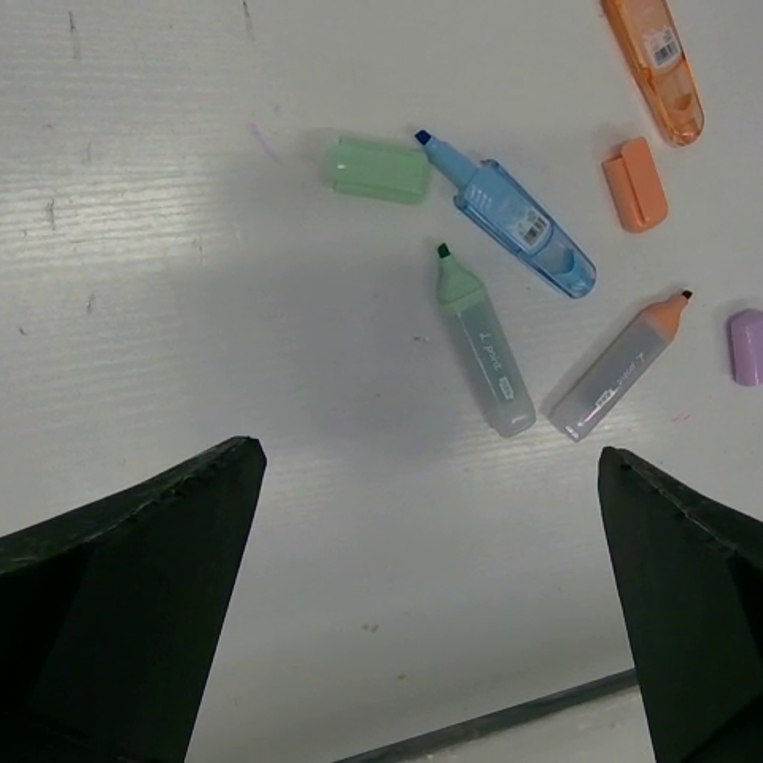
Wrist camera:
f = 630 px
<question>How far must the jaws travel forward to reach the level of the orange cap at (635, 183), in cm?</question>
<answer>18.9 centimetres</answer>
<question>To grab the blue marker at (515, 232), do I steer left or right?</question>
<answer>right</answer>
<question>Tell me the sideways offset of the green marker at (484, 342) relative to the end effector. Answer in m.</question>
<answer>0.021 metres to the right</answer>
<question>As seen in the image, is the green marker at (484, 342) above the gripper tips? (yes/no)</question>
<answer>yes</answer>
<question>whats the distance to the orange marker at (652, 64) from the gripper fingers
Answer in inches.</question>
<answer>9.6 inches</answer>
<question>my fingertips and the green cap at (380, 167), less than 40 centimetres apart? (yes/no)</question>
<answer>yes</answer>
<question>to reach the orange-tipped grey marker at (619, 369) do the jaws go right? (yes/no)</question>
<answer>yes</answer>
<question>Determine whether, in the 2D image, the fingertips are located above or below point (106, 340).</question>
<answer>below</answer>
